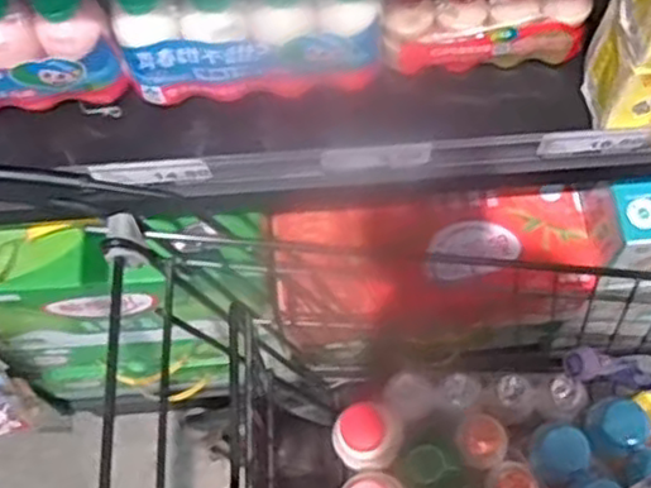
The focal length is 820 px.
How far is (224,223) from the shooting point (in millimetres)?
832

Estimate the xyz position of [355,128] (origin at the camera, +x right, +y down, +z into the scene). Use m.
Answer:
(0.028, -0.103, 0.725)

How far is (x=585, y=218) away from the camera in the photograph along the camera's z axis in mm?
917

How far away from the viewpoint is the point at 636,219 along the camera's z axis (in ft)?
2.655

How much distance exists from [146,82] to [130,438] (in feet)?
2.434

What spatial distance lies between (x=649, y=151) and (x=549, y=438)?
27.5 centimetres

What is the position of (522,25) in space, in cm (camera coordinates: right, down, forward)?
(16.6, -18.3, 67.7)

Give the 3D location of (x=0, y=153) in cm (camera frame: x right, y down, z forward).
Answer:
(-28.2, -7.9, 72.8)

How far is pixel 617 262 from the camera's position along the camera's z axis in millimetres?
838

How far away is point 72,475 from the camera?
4.283ft

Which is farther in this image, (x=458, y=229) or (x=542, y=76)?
(x=458, y=229)

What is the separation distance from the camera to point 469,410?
77.5 centimetres

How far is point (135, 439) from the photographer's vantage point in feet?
4.154

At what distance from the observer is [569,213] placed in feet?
3.023

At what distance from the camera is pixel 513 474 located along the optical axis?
72.0 centimetres

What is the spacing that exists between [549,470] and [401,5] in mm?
437

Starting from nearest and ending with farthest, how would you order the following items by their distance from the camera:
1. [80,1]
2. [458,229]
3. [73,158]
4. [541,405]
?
[80,1] → [73,158] → [541,405] → [458,229]

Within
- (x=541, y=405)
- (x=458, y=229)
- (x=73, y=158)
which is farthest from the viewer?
(x=458, y=229)

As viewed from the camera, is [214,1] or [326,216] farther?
[326,216]

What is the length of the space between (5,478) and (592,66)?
1087 mm

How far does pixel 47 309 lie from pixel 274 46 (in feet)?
1.357

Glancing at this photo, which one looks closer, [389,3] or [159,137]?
[389,3]

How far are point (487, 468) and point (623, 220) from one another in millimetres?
288
